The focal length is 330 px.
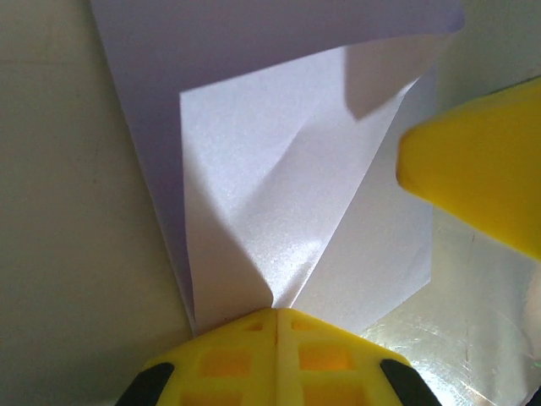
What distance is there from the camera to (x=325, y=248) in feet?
0.326

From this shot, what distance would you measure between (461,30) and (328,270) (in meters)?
0.092

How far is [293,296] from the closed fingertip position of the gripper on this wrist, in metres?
0.010

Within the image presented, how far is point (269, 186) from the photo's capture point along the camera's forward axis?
0.084 m

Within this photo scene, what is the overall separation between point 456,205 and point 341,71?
0.044m

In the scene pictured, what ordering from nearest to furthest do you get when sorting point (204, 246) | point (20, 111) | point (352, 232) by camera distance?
point (20, 111)
point (204, 246)
point (352, 232)

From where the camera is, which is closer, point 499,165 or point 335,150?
point 499,165

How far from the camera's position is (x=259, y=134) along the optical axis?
7.9 centimetres

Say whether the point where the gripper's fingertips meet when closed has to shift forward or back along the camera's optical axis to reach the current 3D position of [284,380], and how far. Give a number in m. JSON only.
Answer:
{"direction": "back", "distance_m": 0.036}

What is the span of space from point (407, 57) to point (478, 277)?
12.2 cm

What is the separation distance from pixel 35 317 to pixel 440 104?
0.129 metres

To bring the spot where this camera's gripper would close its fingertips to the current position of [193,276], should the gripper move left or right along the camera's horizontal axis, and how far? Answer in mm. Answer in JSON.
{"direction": "left", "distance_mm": 19}

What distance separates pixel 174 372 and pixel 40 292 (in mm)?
29

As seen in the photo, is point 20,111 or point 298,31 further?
point 298,31

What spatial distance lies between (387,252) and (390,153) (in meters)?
0.035

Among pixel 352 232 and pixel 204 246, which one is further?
pixel 352 232

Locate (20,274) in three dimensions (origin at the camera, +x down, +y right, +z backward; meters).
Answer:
(0.013, -0.044, -0.058)

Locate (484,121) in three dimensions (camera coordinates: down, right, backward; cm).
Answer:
(-1.6, 4.2, -6.5)

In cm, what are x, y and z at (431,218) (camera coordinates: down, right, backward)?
(0.6, 6.2, -12.9)

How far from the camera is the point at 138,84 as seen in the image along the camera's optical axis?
6.1cm

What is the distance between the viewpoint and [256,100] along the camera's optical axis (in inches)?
3.01

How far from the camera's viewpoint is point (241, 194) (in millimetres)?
80

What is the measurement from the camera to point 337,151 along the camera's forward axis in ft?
0.306

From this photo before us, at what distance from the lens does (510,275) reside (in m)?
0.190

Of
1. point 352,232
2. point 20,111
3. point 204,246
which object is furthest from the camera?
point 352,232

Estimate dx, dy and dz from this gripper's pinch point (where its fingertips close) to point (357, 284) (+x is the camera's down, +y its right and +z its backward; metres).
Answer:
(-0.007, 0.028, -0.019)

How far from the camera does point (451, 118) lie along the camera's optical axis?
7.2cm
